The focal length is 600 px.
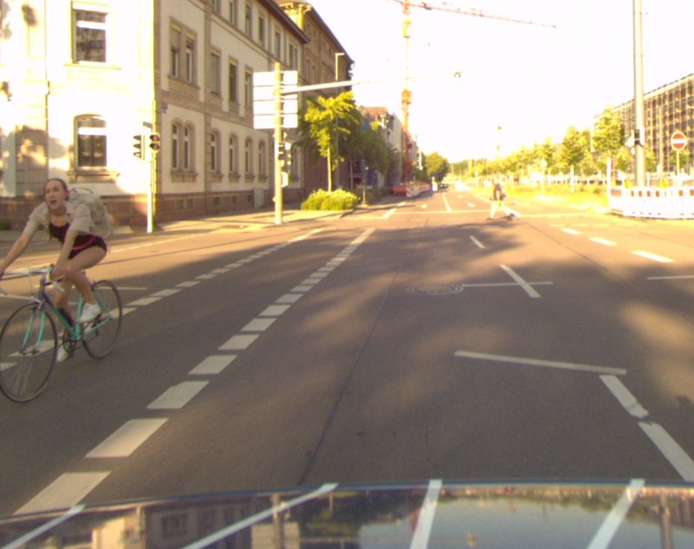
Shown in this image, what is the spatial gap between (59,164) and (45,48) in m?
3.85

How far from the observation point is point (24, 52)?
797 inches

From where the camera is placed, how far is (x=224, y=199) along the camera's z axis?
96.4ft

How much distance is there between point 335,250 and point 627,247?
6.78 m

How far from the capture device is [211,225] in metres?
23.0

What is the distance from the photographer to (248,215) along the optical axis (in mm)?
27656

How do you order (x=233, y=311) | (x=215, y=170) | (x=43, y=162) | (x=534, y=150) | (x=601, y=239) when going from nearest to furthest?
(x=233, y=311), (x=601, y=239), (x=43, y=162), (x=215, y=170), (x=534, y=150)

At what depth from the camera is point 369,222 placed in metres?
24.8

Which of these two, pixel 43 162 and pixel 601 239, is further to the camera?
pixel 43 162

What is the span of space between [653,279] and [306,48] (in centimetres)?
4025

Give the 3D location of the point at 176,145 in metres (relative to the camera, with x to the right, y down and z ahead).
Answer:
(-6.54, -5.20, 24.42)

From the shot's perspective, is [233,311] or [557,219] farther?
[557,219]

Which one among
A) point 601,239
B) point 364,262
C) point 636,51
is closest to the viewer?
point 364,262

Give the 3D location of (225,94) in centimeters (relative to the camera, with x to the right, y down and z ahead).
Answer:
(-565, -874, 2896)

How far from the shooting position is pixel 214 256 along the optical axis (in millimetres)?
14154

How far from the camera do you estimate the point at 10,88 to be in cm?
2089

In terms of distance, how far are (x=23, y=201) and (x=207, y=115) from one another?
8165mm

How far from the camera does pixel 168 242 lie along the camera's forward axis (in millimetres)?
18108

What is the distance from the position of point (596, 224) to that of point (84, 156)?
1748 cm

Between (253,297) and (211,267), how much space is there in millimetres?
3517

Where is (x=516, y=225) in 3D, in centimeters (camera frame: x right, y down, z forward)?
(585, -166, 1967)

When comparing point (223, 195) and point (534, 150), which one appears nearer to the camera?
point (223, 195)

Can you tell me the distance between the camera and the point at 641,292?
308 inches
